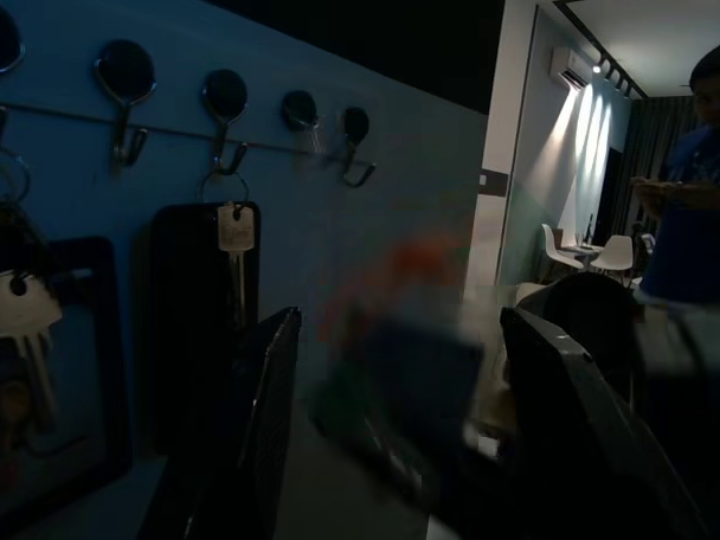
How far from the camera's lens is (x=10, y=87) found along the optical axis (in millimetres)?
146

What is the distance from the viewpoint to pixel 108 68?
0.164 metres

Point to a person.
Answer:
[695, 197]

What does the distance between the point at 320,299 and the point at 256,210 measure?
7.0 centimetres

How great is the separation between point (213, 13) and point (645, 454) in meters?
0.206

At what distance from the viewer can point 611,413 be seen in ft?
0.244

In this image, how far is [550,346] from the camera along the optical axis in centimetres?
8.9

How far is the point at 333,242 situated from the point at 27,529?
7.08 inches

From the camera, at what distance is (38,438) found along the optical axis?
6.80 inches

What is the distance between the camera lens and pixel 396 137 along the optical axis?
30.0 cm

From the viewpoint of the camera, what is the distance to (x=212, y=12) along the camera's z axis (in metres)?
0.193

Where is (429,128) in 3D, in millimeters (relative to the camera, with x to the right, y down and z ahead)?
(47, -96, 328)

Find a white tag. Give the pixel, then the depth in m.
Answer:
[235,231], 0.210 m

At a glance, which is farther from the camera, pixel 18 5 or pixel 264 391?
pixel 18 5

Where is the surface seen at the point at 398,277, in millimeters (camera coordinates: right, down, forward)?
(26, 5, 328)

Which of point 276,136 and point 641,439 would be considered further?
point 276,136

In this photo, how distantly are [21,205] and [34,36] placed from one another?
0.052 m

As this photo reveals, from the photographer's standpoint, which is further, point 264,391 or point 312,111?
point 312,111

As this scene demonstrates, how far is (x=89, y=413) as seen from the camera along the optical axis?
0.611ft
